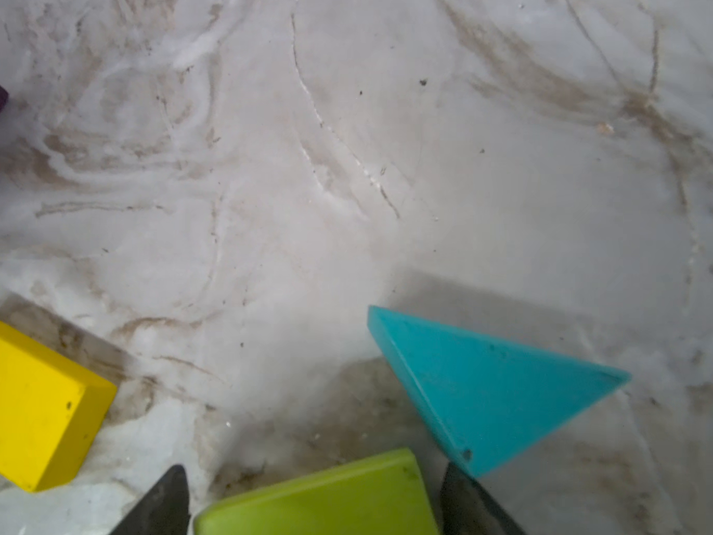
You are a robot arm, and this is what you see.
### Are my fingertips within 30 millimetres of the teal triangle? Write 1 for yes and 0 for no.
0

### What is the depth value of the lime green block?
83 millimetres

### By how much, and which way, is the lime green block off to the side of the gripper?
right 1 millimetre

